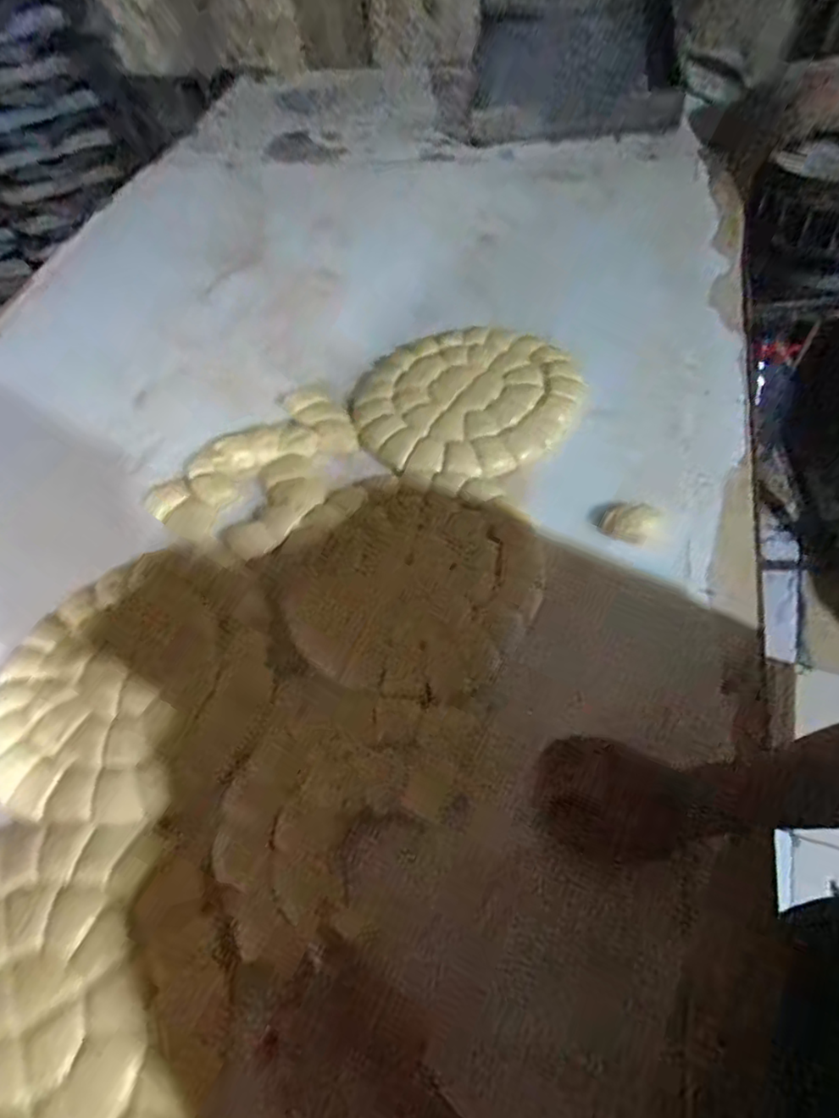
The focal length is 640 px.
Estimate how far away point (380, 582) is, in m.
0.644
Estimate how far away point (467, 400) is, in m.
0.794
